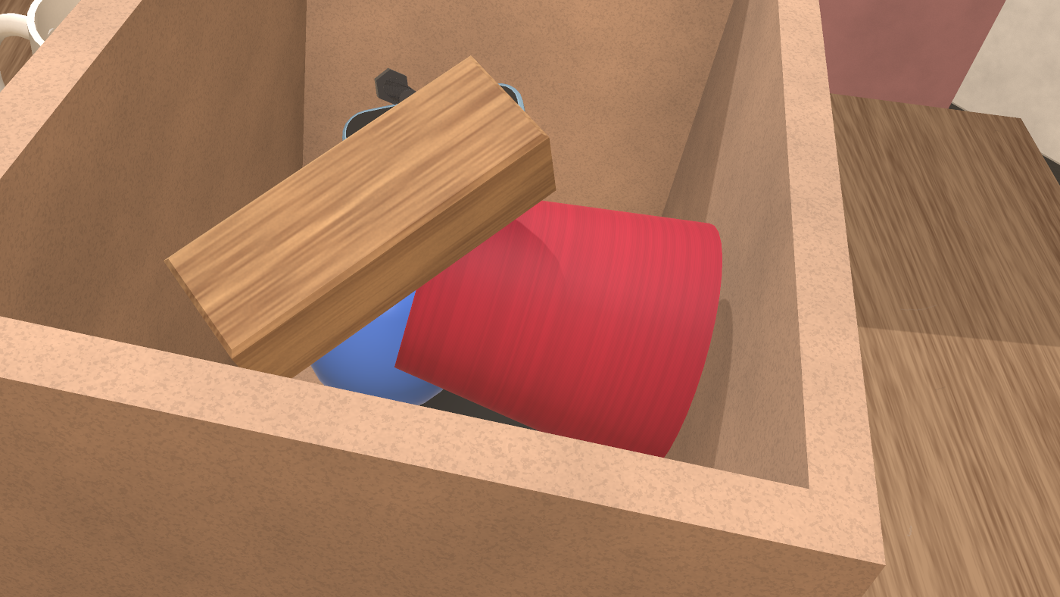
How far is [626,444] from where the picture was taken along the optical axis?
1.015ft

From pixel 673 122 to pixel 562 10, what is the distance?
7.1 centimetres

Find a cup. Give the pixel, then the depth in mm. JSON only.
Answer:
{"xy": [575, 323], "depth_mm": 296}

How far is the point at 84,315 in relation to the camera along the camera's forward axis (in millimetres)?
289

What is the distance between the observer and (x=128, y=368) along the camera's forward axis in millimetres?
199

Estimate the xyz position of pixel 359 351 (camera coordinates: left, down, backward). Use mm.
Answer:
(55, 17, -349)

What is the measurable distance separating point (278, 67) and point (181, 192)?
106mm

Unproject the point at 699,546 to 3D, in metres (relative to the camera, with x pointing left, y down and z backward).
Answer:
(-0.031, 0.046, -0.200)

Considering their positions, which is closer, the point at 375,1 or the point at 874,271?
the point at 375,1

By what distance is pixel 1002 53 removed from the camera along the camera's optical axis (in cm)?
144.3

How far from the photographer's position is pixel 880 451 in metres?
0.511

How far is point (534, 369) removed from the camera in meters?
0.301

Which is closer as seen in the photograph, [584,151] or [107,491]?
[107,491]

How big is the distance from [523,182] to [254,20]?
0.156m

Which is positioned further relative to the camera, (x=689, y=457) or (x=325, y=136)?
(x=325, y=136)

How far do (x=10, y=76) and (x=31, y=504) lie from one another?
1.479ft

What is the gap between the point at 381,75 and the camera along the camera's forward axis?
439 millimetres

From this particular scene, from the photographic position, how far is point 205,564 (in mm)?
228
